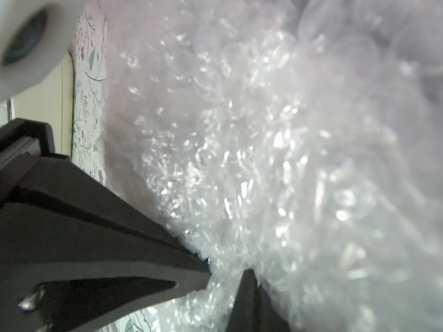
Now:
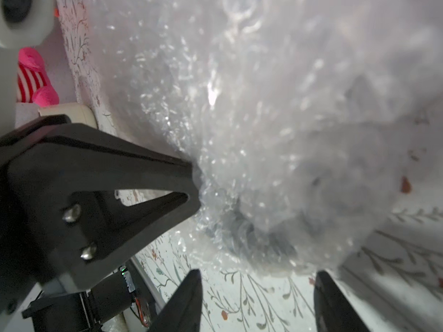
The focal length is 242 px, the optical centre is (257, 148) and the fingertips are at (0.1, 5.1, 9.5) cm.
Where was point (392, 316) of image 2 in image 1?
out of view
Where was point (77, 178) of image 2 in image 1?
[50, 269]
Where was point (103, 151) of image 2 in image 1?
[87, 220]
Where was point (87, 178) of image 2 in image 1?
[63, 269]
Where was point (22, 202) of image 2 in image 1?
out of view
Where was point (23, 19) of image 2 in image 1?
[25, 57]
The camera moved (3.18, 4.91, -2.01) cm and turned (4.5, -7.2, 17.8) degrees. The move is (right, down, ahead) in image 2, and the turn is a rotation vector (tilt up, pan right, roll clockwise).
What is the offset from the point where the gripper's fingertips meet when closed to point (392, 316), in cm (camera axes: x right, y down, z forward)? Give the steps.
In image 1: out of view, so can't triangulate
Depth: about 8.7 cm
Right of the camera: about 4.8 cm
Down from the camera: about 5.6 cm
Offset = (right, down, depth) - fingertips = (4.8, 5.6, 8.7) - (0.1, 5.1, 9.5) = (4.7, 0.5, -0.8) cm
Between the fingers? maybe
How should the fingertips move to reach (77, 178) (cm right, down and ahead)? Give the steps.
In image 1: (50, 269)
Lens distortion: small
Without the rotation = (50, 269) rotated by (-4.5, 7.2, -17.8) degrees = (135, 334)
Disparity in y = 334 - 178 = 156 px
Pixels from centre = 334 - 148 = 186 px
Depth = (focal length * move down - pixels from centre * move ahead) / disparity = (242 * 4.91 - 186 * (-2.01)) / 156 = (1188.22 - (-373.86)) / 156 = 1562.08 / 156 = 10.0 cm
Right of the camera = (x - centre x) * depth / focal length = (77 - 257) * 10.0 / 242 = -7.4 cm
Down from the camera = (y - centre y) * depth / focal length = (178 - 148) * 10.0 / 242 = 1.2 cm
Offset = (right, down, depth) - fingertips = (-7.4, 1.2, 10.0) - (0.1, 5.1, 9.5) = (-7.5, -3.9, 0.5) cm
Between the fingers? no
